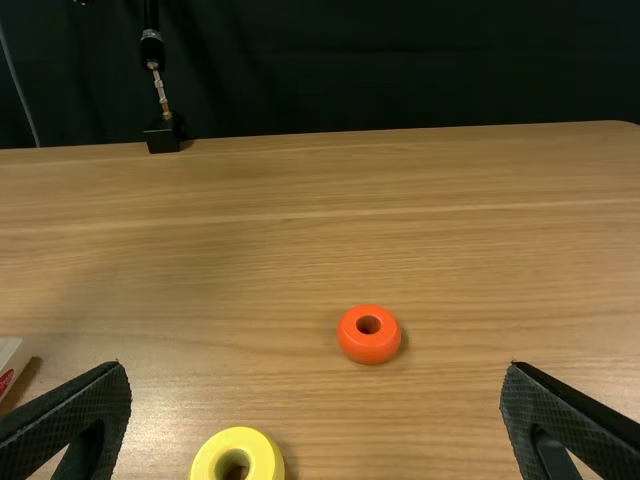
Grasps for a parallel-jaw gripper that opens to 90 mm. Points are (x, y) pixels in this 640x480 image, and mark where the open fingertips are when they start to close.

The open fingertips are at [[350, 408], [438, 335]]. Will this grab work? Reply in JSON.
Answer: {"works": false, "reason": "slips"}

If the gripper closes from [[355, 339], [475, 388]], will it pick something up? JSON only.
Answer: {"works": false, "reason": "finger_hits_object"}

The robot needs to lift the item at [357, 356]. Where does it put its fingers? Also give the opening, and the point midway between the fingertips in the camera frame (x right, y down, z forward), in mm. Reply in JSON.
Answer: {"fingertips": [[323, 338], [414, 345]], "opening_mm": 64, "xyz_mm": [38, 71, 273]}

